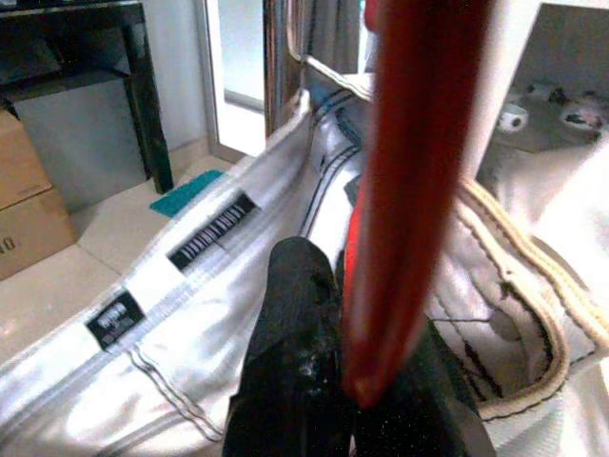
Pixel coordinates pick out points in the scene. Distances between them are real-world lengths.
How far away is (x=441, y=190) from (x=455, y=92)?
0.64 inches

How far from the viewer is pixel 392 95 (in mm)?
62

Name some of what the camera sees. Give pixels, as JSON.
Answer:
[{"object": "red hanger", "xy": [419, 180]}]

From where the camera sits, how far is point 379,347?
7.1cm

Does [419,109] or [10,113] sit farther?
[10,113]

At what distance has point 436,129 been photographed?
6.2 cm

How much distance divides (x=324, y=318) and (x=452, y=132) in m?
0.042

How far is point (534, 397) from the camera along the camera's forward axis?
8.0 cm

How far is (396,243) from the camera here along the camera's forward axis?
73mm

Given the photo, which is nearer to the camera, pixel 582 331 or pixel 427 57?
pixel 427 57

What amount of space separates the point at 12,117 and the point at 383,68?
121.3 cm

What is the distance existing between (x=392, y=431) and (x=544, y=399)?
0.043 m

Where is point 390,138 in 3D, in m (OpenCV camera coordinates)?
(0.015, -0.014, 0.065)

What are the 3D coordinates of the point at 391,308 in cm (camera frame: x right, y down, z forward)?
(1.7, 1.7, 7.5)

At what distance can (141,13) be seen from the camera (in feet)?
3.456

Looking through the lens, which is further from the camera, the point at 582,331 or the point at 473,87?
the point at 582,331

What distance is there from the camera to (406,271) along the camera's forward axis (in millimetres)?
74

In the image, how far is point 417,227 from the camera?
0.070 metres
